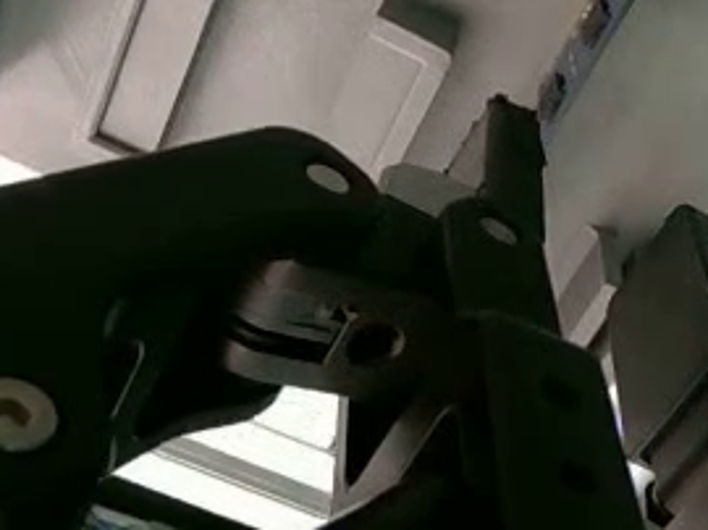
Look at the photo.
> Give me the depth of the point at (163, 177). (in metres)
0.105
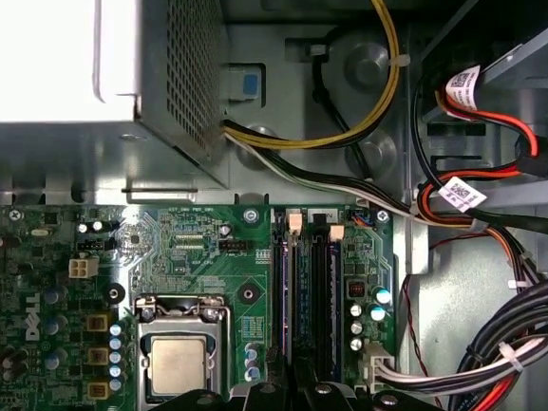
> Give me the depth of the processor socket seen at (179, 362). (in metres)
0.198
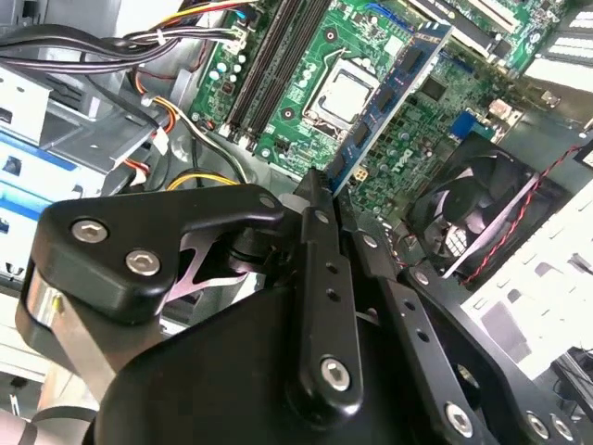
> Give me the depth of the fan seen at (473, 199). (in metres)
0.264
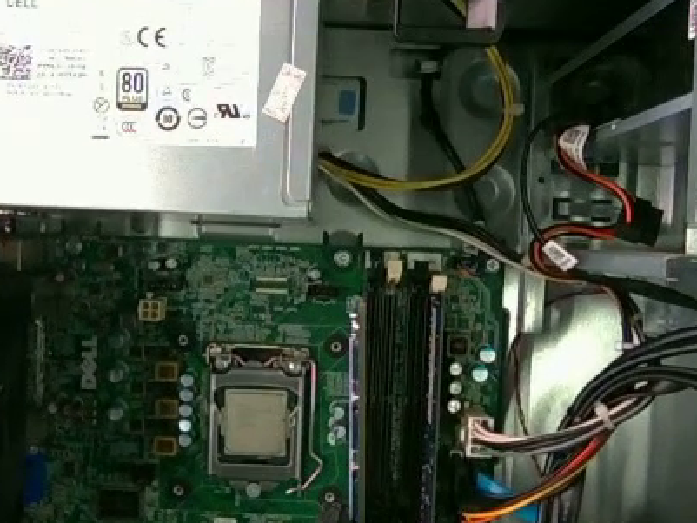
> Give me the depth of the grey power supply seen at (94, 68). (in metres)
0.190
